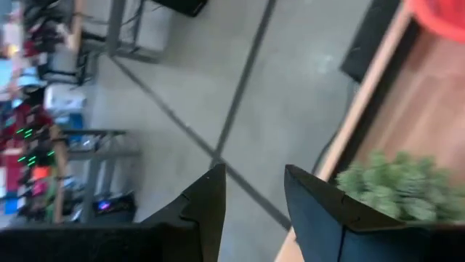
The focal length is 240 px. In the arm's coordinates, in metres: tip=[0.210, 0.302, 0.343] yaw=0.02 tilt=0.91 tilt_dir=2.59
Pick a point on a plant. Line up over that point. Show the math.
Plant: pixel (402, 186)
Going straight down, the gripper lands at: (399, 161)
Offset right in the picture ~ 0.008 m
Offset up in the picture ~ -0.026 m
Picture right, in the arm's axes = (cos(yaw), sin(yaw)) = (cos(0.02), sin(0.02)) = (1.000, 0.020)
Picture up, in the arm's axes = (-sin(yaw), cos(yaw)) = (-0.020, 1.000)
Move = offset right * picture right + offset up * picture up = 0.008 * (1.000, 0.020) + (-0.026) * (-0.020, 1.000) = (0.009, -0.026) m
Target = tip + move = (0.210, 0.302) + (0.009, -0.026) = (0.219, 0.276) m
Length of the move = sqrt(0.009**2 + (-0.026)**2) = 0.028 m
Lined up before moving (within 0.02 m)? 0.028 >= 0.02, so no
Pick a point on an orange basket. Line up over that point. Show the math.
Orange basket: pixel (443, 24)
Going straight down, the gripper lands at: (399, 161)
Offset right in the picture ~ 0.054 m
Offset up in the picture ~ 0.132 m
Picture right, in the arm's axes = (cos(yaw), sin(yaw)) = (cos(0.02), sin(0.02)) = (1.000, 0.020)
Picture up, in the arm's axes = (-sin(yaw), cos(yaw)) = (-0.020, 1.000)
Move = offset right * picture right + offset up * picture up = 0.054 * (1.000, 0.020) + 0.132 * (-0.020, 1.000) = (0.051, 0.133) m
Target = tip + move = (0.210, 0.302) + (0.051, 0.133) = (0.261, 0.435) m
Length of the move = sqrt(0.051**2 + 0.133**2) = 0.142 m
Lined up before moving (within 0.02 m)? 0.142 >= 0.02, so no
